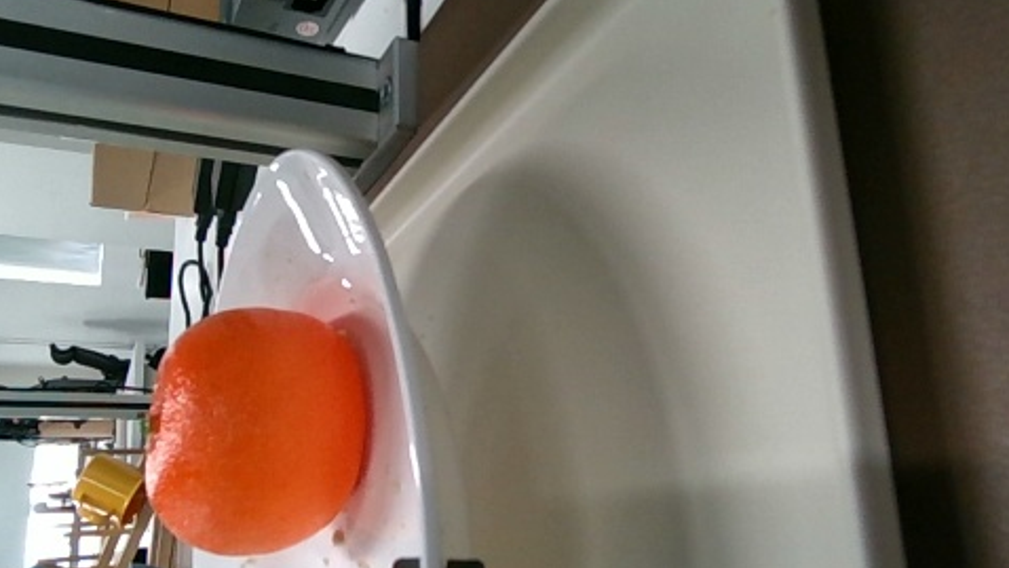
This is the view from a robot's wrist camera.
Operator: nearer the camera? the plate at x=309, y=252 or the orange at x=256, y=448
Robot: The orange.
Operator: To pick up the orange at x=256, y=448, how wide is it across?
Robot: 5.8 cm.
